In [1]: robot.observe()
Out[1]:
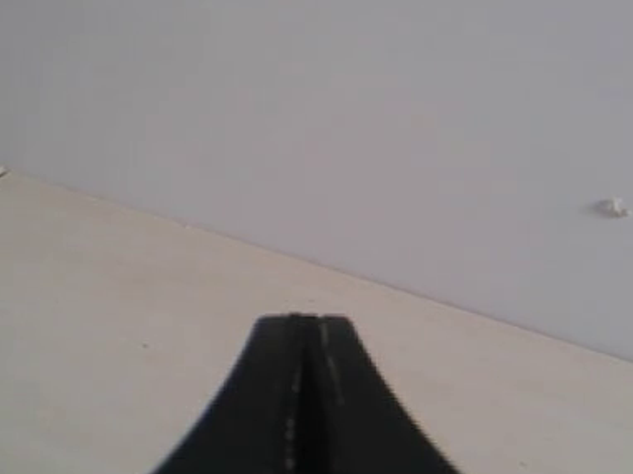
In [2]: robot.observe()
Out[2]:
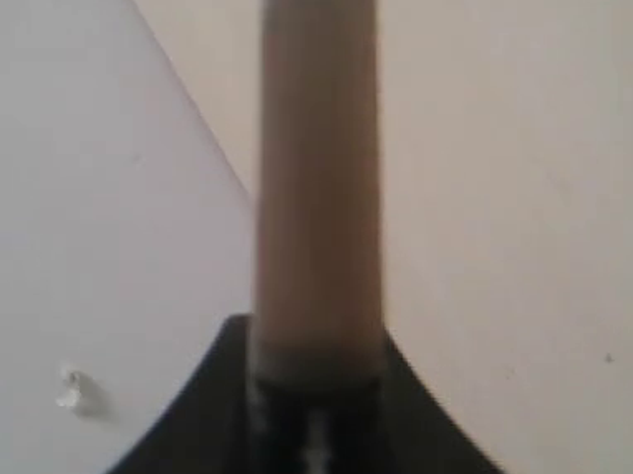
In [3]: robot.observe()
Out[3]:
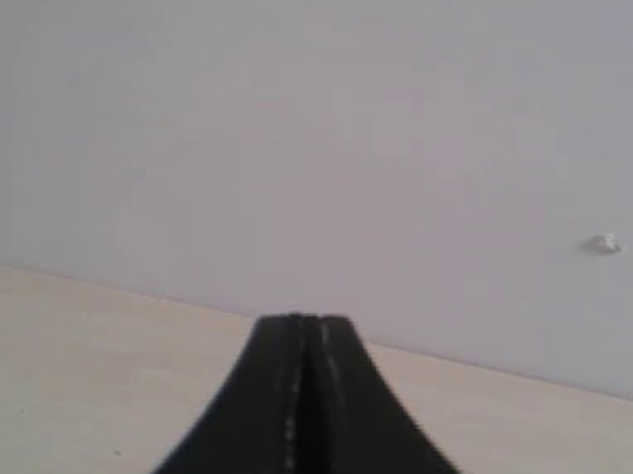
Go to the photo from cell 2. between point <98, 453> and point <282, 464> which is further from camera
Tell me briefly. Farther: point <98, 453>
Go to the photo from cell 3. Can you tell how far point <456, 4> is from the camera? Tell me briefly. Maybe 20.7 inches.
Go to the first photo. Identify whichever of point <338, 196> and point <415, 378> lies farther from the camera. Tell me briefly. Point <338, 196>, I'd say.
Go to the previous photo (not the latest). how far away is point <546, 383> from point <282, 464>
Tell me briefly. About 10.4 inches.
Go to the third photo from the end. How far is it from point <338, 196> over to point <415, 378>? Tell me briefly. It's about 6.8 inches.
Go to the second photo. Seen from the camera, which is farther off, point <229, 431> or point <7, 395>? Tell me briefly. Probably point <7, 395>.
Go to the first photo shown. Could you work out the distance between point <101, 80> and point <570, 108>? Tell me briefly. Roughly 15.4 inches.
